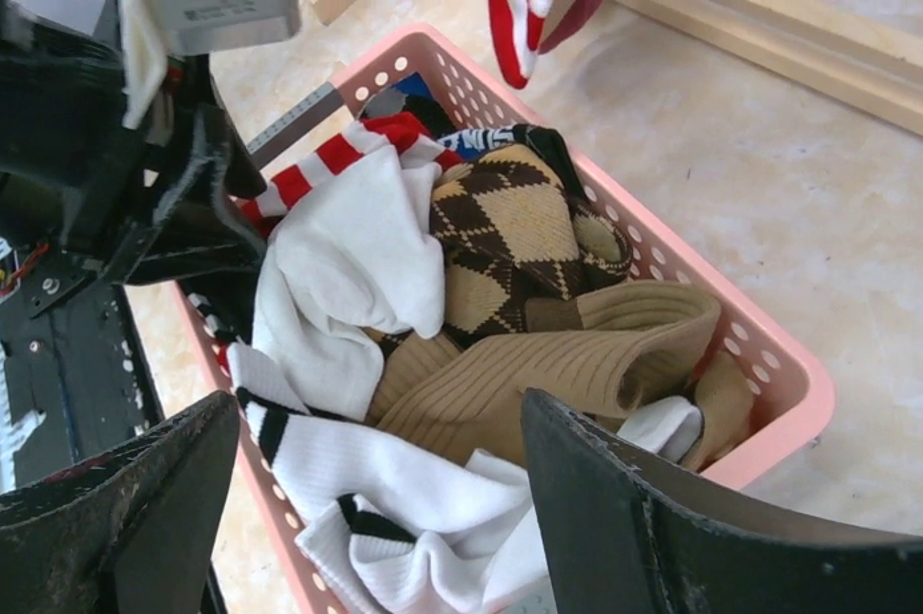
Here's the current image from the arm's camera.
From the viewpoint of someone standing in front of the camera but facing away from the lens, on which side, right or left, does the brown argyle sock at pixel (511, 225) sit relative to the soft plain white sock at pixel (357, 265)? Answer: right
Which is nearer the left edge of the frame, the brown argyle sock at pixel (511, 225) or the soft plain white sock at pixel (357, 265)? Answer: the soft plain white sock
